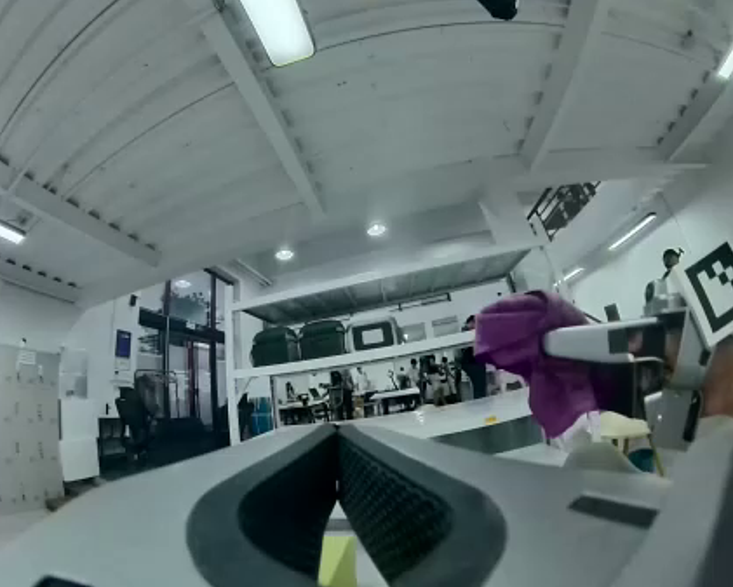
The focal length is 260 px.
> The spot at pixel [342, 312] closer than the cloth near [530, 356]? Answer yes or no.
no
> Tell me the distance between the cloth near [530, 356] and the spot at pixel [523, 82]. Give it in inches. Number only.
86
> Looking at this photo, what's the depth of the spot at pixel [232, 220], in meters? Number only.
2.28
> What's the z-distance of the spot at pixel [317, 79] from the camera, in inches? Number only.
50
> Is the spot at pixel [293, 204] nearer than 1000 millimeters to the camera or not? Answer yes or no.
no
